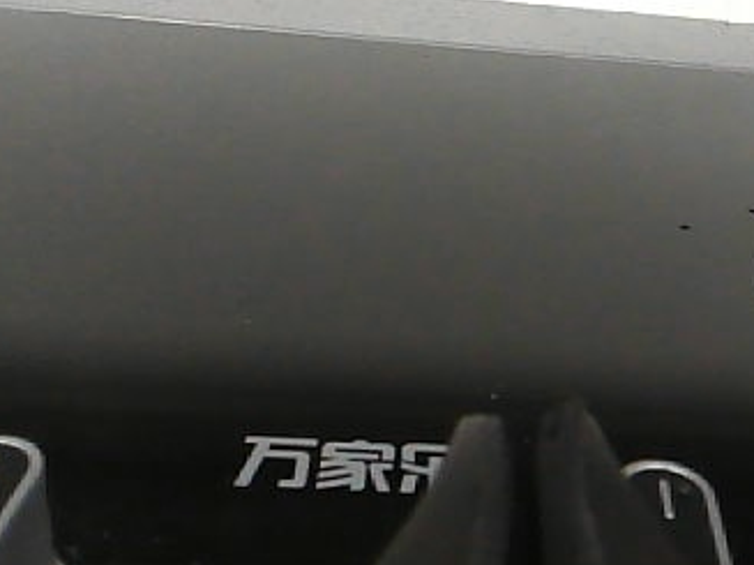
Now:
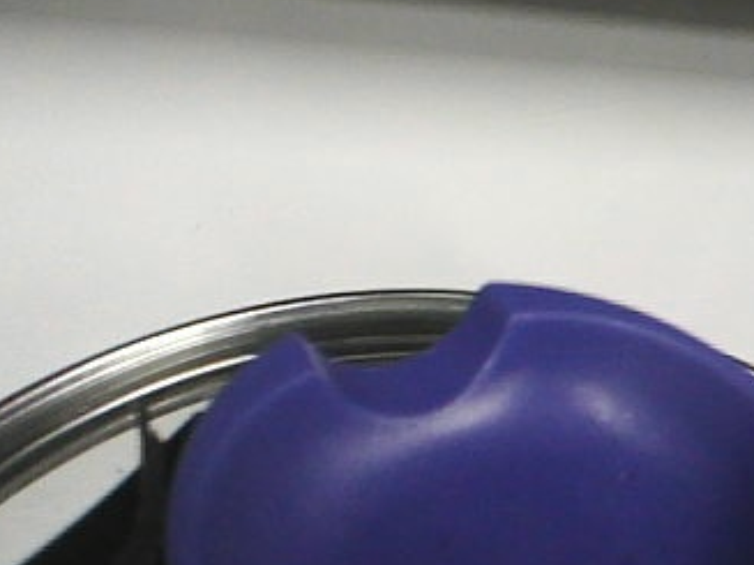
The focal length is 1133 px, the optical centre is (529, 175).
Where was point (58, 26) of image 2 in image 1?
out of view
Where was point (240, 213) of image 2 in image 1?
out of view
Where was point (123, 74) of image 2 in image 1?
out of view
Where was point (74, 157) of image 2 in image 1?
out of view
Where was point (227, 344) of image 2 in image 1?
out of view
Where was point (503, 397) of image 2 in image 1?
out of view
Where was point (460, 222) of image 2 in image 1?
out of view
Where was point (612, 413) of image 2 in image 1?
out of view
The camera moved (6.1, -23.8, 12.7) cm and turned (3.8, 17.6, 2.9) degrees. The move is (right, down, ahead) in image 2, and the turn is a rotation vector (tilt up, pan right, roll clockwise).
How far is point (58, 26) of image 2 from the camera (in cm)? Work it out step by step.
In image 1: out of view, so can't triangulate
Depth by eye ~ 35.8 cm
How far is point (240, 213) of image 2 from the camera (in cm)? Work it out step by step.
In image 1: out of view, so can't triangulate
Depth by eye ~ 39.9 cm
